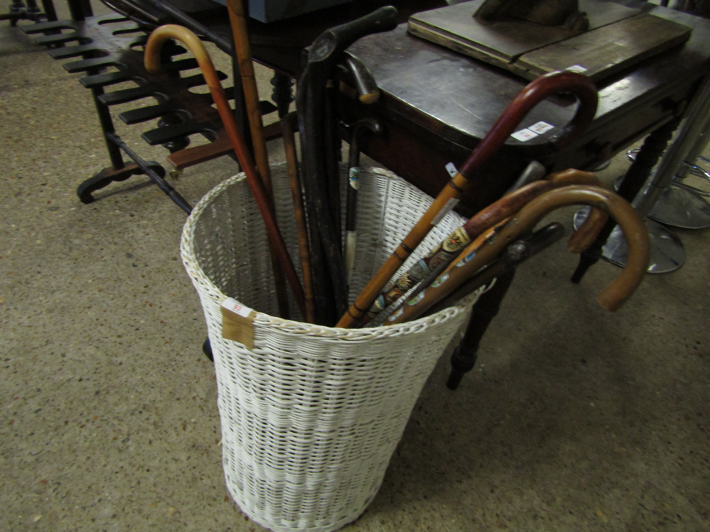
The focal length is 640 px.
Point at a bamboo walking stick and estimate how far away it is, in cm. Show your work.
Pixel: (233, 139)
Opposite edges: (169, 24), (304, 313)
Size in the image = sqrt((304 - 169)^2 + (313 - 24)^2) = 319 px
Actual size ≈ 48.5 cm
Distance = focal length * actual size / size in the image = 640 * 48.5 / 319 = 97.3 cm
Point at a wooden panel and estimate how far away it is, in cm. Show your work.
Pixel: (606, 48)
Opposite edges: (512, 69), (690, 28)
Size in the image = sqrt((690 - 512)^2 + (69 - 28)^2) = 183 px
Actual size ≈ 29.6 cm
Distance = focal length * actual size / size in the image = 640 * 29.6 / 183 = 103.5 cm
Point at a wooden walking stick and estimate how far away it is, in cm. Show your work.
Pixel: (316, 159)
Opposite edges: (319, 321), (336, 26)
Size in the image = sqrt((336 - 319)^2 + (321 - 26)^2) = 295 px
Actual size ≈ 43.4 cm
Distance = focal length * actual size / size in the image = 640 * 43.4 / 295 = 94.2 cm
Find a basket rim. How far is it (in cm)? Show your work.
Pixel: (295, 324)
Opposite edges: (182, 237), (466, 311)
Size in the image = sqrt((466 - 182)^2 + (311 - 237)^2) = 293 px
Actual size ≈ 37.6 cm
Distance = focal length * actual size / size in the image = 640 * 37.6 / 293 = 82.1 cm
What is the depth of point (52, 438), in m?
1.231
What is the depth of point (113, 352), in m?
1.393
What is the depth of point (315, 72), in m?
0.877
